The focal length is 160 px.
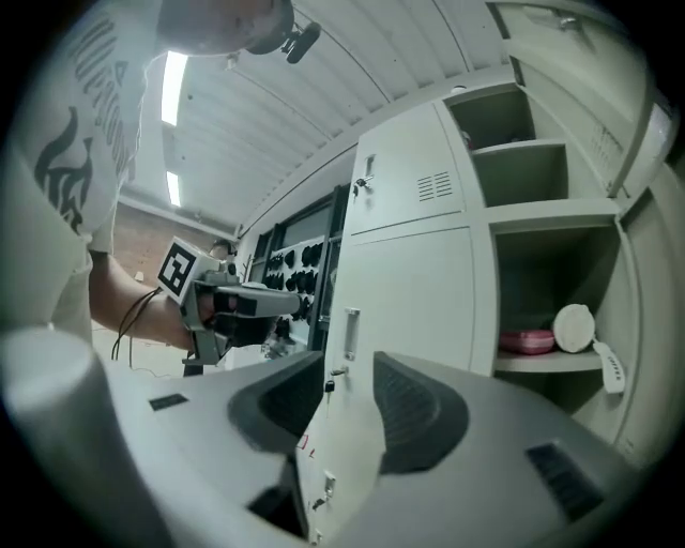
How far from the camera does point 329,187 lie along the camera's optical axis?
1.851 m

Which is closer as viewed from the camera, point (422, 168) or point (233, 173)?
point (422, 168)

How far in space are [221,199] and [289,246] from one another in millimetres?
1970

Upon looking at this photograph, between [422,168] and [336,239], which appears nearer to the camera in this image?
[422,168]

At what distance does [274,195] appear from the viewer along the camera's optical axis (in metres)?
2.385

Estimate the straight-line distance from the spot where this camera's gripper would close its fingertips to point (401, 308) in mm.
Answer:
187

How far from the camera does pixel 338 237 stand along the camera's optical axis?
1519mm

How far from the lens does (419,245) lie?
0.888 ft

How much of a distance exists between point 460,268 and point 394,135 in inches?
17.18

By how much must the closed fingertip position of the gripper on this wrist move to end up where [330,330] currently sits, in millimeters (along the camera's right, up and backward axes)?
(-35, -83, -258)

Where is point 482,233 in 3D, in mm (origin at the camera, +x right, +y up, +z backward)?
(205, 59, -201)

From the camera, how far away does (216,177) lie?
6.613ft

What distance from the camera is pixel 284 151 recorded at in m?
1.624

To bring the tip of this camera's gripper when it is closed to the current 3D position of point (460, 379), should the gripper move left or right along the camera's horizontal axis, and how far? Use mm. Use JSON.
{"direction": "right", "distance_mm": 61}

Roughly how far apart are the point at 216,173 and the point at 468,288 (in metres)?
3.317

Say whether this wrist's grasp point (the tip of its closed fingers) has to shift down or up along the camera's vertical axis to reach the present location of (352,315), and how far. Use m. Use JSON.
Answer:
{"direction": "down", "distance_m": 0.037}

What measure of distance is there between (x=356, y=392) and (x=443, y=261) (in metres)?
0.290

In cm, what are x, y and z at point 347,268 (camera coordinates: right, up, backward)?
(-0.2, 1.0, -37.7)

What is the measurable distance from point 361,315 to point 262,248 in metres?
3.800

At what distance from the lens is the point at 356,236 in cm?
38.1

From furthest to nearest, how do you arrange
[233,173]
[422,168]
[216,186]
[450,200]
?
[216,186] → [233,173] → [422,168] → [450,200]

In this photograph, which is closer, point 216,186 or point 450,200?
point 450,200

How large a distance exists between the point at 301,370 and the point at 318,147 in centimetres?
212.8

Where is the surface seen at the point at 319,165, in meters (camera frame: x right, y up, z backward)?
(-0.324, 1.213, -1.615)

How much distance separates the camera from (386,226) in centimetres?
33.0

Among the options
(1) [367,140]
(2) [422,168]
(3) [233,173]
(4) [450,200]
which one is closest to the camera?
(4) [450,200]

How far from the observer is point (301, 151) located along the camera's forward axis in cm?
163.0
